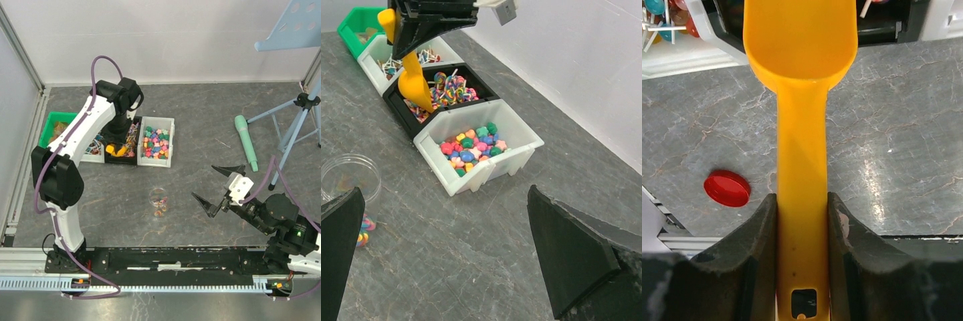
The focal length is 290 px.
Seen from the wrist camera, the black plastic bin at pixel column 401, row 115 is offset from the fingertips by 8 centimetres to the left.
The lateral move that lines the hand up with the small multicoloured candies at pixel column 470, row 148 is 4 centimetres to the right.
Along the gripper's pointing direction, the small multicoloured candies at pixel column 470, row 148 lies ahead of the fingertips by 26 centimetres.
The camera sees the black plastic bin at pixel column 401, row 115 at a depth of 51 centimetres.
